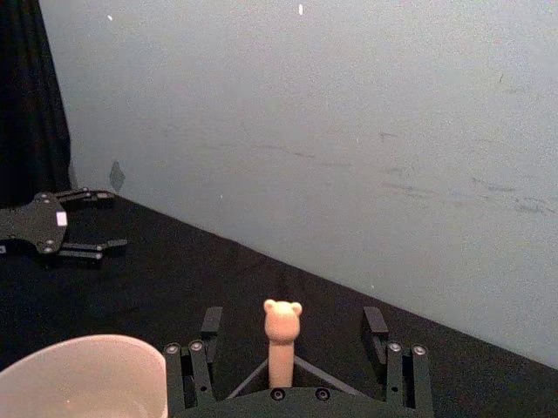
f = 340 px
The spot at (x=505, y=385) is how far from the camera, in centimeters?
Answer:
About 33.6 centimeters
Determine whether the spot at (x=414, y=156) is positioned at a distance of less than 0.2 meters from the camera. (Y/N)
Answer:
N
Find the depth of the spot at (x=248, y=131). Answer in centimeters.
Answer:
About 53.5 centimeters
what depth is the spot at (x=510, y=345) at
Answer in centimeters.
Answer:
About 38.9 centimeters
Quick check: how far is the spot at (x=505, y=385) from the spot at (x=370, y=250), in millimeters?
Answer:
About 200 millimeters
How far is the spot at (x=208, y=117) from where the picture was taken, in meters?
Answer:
About 0.577 meters
